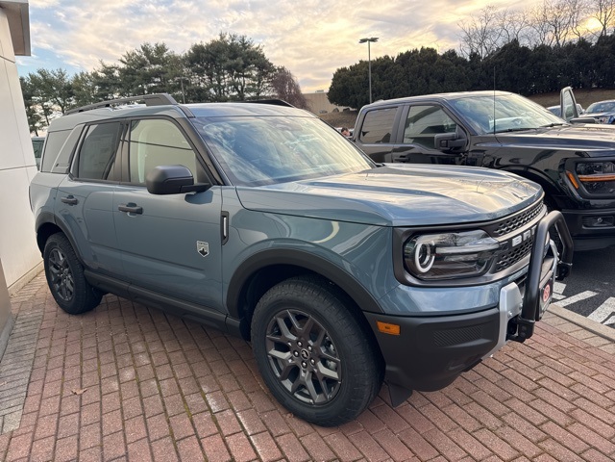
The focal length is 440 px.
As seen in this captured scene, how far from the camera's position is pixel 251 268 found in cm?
250

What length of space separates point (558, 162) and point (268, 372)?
11.6 ft

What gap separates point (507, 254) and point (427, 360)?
26.3 inches

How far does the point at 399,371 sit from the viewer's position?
210 centimetres

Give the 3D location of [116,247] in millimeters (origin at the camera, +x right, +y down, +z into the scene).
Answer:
(-1486, 131, 3441)

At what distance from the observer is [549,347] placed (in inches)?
127

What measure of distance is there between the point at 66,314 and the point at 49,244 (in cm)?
70

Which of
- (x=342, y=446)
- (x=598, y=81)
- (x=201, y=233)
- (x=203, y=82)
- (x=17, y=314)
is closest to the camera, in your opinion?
(x=342, y=446)

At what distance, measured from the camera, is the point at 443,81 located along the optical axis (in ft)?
136

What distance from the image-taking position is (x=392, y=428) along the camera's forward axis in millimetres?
2457

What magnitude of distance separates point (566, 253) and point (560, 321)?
1076 millimetres

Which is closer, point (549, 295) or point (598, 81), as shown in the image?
point (549, 295)

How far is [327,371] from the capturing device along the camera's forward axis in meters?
2.35

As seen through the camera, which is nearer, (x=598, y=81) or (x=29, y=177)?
(x=29, y=177)

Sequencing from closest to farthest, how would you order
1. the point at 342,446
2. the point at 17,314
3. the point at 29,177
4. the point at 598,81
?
the point at 342,446, the point at 17,314, the point at 29,177, the point at 598,81

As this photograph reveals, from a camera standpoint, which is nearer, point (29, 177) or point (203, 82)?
point (29, 177)

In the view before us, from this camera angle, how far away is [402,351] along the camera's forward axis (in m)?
2.03

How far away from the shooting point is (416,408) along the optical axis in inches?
103

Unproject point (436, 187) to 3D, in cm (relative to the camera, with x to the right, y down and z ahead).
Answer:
(73, -25, 249)

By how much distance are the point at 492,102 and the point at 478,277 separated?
4336 mm

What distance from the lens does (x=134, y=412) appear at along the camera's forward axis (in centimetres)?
270

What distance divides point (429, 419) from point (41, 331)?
3.44 m

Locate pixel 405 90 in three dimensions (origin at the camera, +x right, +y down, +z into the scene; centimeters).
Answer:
(962, -1379, 4359)
